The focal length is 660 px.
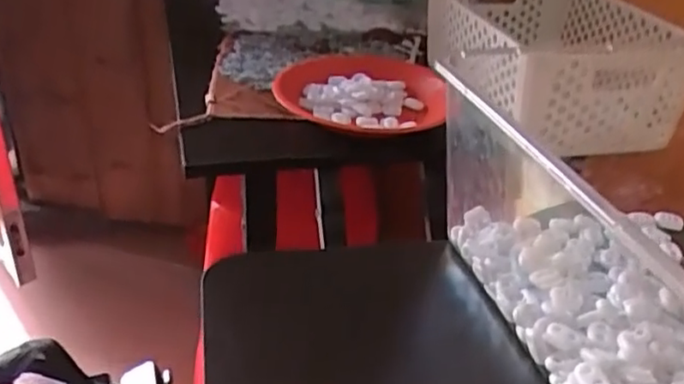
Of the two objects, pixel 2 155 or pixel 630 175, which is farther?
pixel 2 155

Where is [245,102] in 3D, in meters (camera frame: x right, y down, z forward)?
(-0.104, -0.096, 0.711)

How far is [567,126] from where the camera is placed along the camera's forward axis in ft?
2.095

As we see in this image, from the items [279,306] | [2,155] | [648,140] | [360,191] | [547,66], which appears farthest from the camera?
[2,155]

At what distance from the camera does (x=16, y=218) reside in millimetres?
1390

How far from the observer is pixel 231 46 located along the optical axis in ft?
2.970

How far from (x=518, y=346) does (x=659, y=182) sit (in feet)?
1.168

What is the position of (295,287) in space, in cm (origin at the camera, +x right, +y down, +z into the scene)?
(-3.5, 7.2, 49.7)

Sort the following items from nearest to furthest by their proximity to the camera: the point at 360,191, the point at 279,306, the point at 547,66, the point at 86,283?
the point at 279,306 → the point at 547,66 → the point at 360,191 → the point at 86,283

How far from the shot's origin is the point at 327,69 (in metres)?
0.764

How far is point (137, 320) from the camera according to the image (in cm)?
165.0

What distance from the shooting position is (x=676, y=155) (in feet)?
2.222

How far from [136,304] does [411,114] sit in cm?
117.1

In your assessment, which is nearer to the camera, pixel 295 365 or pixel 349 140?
pixel 295 365

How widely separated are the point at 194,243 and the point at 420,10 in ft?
2.984

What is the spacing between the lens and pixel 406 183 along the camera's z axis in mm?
888

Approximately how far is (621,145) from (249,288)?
0.426m

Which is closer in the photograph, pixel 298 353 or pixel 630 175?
pixel 298 353

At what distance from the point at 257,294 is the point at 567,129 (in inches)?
13.66

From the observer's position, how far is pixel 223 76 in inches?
30.83

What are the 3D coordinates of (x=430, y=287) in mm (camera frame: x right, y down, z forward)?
(67, 72, 500)

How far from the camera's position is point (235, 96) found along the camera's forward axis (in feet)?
2.367
